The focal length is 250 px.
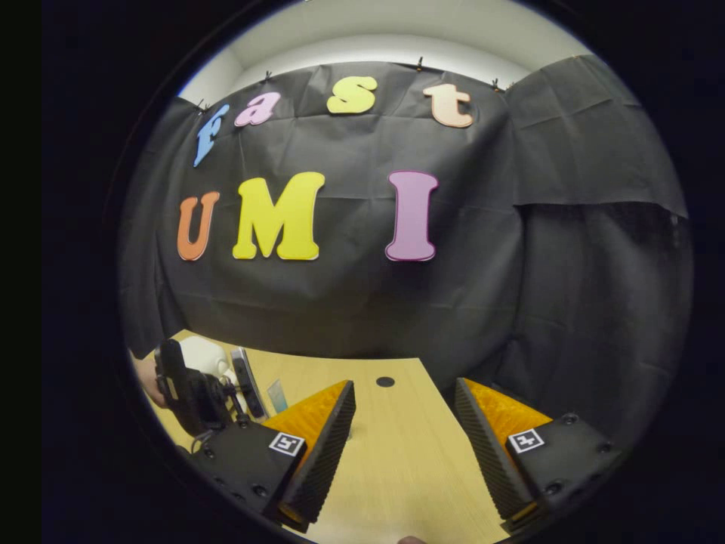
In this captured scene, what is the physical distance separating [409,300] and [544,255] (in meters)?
0.56

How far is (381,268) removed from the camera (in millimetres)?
777

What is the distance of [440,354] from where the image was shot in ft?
2.70

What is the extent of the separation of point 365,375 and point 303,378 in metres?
0.19

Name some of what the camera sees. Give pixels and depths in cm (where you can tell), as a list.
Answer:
- tube [277, 394]: 40.7 cm
- black cloth wall [374, 302]: 79.0 cm
- suitcase [204, 353]

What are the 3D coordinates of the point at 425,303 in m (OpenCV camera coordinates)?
(0.217, 0.124, 0.798)

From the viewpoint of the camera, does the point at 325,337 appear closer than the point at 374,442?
No

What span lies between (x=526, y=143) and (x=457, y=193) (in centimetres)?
49.2

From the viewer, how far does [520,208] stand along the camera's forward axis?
804 mm

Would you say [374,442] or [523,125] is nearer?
[374,442]

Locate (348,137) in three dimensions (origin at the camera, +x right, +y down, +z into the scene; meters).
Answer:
(-0.077, -0.561, 0.754)

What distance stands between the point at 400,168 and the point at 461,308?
618 millimetres

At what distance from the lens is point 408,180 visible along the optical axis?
2.456 ft

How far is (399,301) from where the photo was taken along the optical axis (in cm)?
79.3

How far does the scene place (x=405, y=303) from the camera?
795mm

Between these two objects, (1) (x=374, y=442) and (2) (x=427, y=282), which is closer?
(1) (x=374, y=442)

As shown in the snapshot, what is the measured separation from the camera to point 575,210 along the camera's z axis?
56.0 centimetres

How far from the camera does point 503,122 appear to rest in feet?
2.48
